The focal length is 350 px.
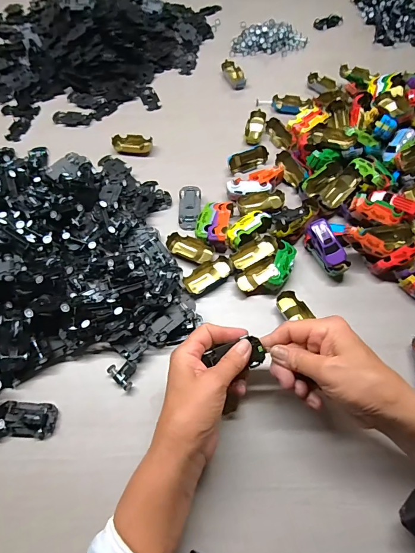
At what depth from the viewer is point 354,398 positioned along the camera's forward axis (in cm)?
27.9

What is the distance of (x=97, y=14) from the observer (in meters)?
0.609

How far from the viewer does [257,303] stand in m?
0.428

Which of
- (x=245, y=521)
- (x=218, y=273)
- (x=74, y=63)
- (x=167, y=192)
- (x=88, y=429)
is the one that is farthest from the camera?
(x=74, y=63)

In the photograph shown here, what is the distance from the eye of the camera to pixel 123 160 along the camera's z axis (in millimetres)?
538

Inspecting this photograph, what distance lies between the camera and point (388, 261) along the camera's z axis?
0.421 m

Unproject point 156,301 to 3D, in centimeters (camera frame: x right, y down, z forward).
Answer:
(-5.7, 2.7, 38.6)

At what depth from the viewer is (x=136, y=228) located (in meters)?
0.478

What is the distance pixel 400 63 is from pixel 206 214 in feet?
1.762

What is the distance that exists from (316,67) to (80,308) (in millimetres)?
627

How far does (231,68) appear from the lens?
642mm

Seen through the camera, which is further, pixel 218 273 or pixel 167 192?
pixel 167 192

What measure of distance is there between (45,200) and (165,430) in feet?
1.039

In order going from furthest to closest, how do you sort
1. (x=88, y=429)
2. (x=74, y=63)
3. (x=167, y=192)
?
(x=74, y=63) > (x=167, y=192) > (x=88, y=429)

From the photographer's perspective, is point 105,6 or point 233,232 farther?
point 105,6

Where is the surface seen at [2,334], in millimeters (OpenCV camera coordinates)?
(-216, 61, 367)

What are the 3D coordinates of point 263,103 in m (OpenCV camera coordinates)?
(0.097, -0.301, 0.605)

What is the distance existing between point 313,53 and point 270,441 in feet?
2.318

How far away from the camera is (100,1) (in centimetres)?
61.6

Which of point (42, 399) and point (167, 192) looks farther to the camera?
point (167, 192)

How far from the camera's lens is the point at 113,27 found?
0.621 meters

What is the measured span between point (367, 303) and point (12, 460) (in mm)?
429

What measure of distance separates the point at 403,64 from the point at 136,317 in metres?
0.702
